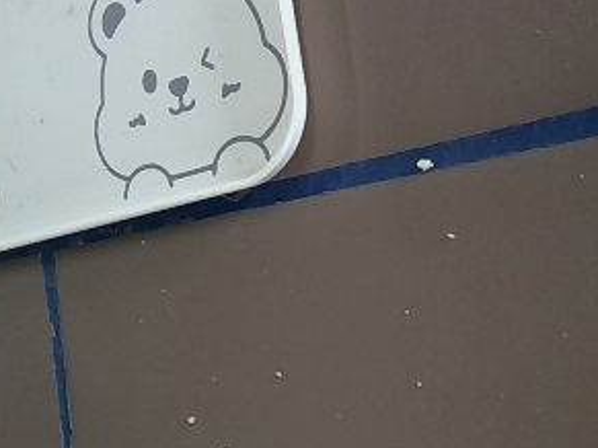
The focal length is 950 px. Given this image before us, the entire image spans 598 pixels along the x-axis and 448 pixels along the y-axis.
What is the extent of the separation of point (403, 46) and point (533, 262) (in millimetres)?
94

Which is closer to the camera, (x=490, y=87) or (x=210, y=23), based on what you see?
(x=490, y=87)

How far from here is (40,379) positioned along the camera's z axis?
487mm

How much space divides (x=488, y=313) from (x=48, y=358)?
0.812 ft

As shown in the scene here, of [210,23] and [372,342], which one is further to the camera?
[210,23]

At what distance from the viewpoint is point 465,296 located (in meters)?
0.34

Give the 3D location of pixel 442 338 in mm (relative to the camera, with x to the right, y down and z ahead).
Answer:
(53, 42, 346)

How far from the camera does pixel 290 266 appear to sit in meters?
0.39

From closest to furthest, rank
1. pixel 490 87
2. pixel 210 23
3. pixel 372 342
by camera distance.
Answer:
pixel 490 87 → pixel 372 342 → pixel 210 23

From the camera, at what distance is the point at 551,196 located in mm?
320

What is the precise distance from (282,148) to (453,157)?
0.07 meters

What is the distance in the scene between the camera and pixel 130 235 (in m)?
0.45

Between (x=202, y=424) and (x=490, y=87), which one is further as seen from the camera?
(x=202, y=424)

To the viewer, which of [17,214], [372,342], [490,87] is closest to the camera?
[490,87]

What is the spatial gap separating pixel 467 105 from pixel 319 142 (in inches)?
2.59

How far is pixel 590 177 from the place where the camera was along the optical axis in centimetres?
31.2

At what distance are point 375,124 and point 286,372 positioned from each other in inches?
4.28

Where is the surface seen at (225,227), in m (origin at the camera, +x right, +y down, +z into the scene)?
(-0.032, 0.001, 0.409)

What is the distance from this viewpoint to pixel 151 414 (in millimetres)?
439

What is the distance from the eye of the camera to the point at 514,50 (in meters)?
0.33

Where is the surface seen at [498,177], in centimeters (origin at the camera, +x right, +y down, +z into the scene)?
(7.0, -1.6, 33.2)

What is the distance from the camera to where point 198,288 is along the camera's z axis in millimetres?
419

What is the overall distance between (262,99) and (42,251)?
161mm
